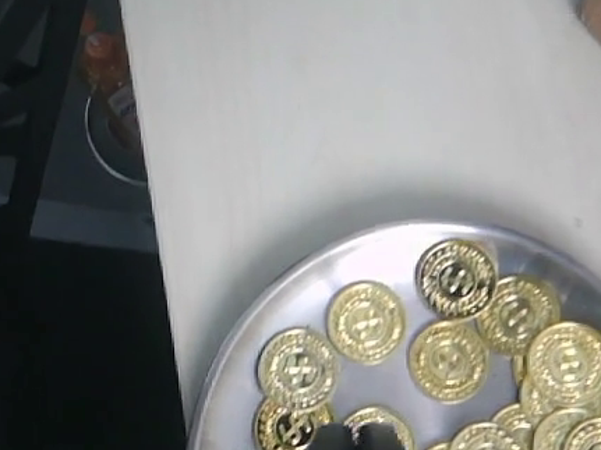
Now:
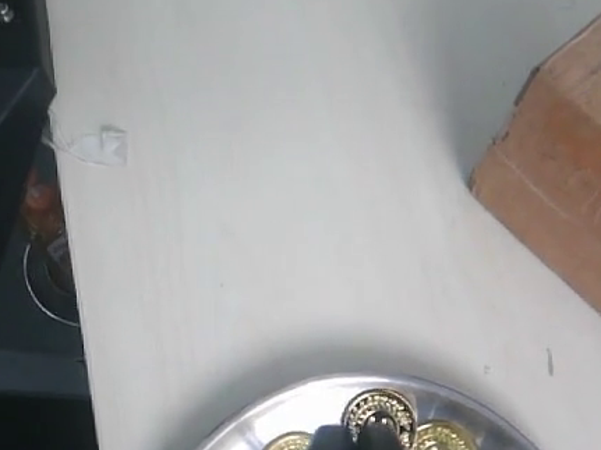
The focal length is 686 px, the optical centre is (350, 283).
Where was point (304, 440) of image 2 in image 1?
[376, 291]
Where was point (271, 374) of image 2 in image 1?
[341, 218]
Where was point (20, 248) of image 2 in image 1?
[80, 100]
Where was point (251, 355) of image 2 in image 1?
[320, 198]
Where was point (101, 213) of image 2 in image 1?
[159, 37]
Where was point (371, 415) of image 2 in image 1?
[448, 266]
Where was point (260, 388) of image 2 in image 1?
[329, 232]
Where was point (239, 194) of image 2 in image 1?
[309, 18]
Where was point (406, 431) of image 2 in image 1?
[484, 285]
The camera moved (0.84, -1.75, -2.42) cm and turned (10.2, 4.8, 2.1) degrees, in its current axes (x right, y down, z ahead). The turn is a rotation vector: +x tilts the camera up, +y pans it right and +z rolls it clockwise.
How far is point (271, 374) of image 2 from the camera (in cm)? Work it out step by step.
Same point in image 1: (341, 218)
Lens distortion: small
Without the rotation = (341, 218) rotated by (-10.2, -4.8, -2.1) degrees = (283, 342)
Parallax in y = 342 − 374 = -32 px
Pixels from centre = 342 − 283 = 59 px
Depth = (focal length × move down − pixels from centre × move ahead) ÷ parallax = (686 × (-1.75) − 59 × (-2.42)) ÷ (-32) = (-1200.5 − (-142.78)) ÷ (-32) = -1057.72 ÷ (-32) = 33.1 cm
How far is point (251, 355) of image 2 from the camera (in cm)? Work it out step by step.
Same point in image 1: (320, 198)
Lens distortion: small
Without the rotation = (320, 198) rotated by (-10.2, -4.8, -2.1) degrees = (261, 323)
Parallax in y = 323 − 355 = -32 px
Pixels from centre = 323 − 283 = 40 px
Depth = (focal length × move down − pixels from centre × move ahead) ÷ parallax = (686 × (-1.75) − 40 × (-2.42)) ÷ (-32) = (-1200.5 − (-96.8)) ÷ (-32) = -1103.7 ÷ (-32) = 34.5 cm
